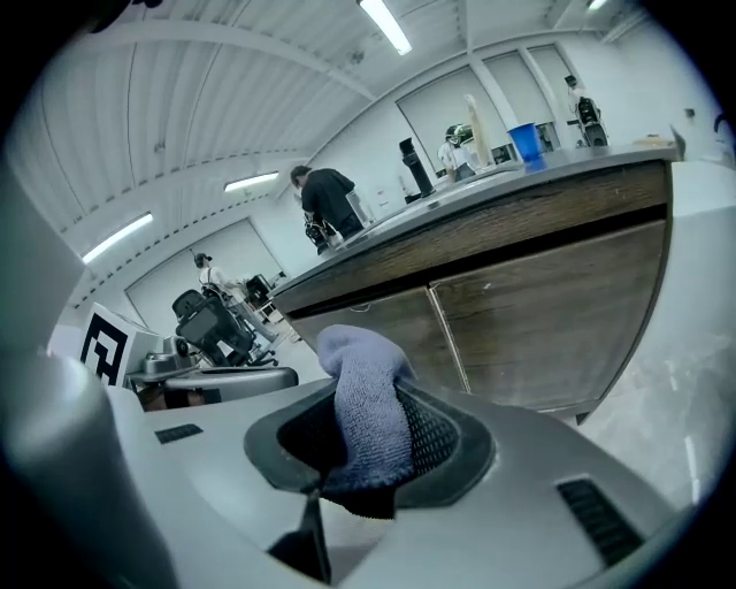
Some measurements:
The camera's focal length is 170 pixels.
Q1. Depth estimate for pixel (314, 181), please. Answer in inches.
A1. 58.5 in

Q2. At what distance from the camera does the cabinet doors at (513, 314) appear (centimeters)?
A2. 20.5 cm

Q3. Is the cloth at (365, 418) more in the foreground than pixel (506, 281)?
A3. Yep

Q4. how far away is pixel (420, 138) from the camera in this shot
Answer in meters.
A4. 2.561 m

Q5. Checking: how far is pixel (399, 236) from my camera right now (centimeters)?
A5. 20.8 cm

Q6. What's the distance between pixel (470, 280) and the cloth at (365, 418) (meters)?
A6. 0.206 m

